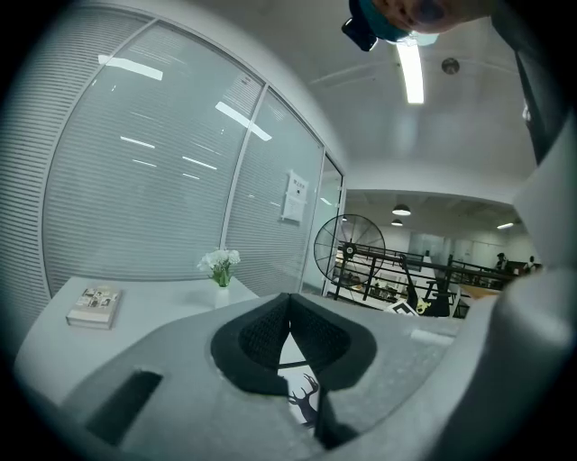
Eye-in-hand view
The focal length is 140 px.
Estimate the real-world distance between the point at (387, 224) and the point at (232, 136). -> 23.3 feet
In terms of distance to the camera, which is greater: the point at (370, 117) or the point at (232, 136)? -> the point at (370, 117)
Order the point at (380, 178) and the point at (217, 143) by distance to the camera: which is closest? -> the point at (217, 143)
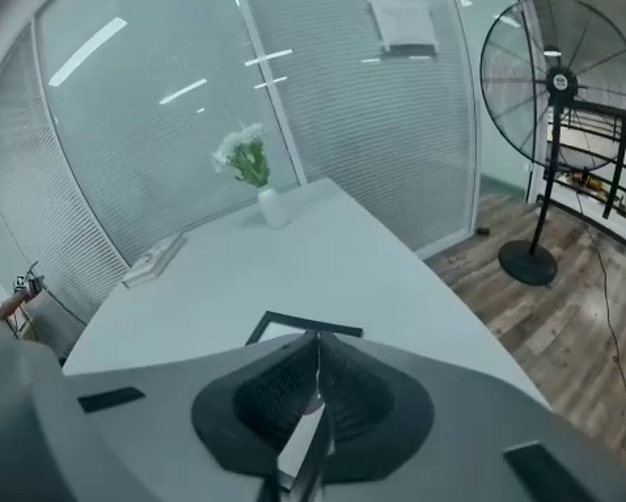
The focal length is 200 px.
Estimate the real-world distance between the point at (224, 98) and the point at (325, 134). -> 1.5 feet
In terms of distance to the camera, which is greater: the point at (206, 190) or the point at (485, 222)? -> the point at (485, 222)
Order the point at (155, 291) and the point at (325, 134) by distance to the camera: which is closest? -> the point at (155, 291)
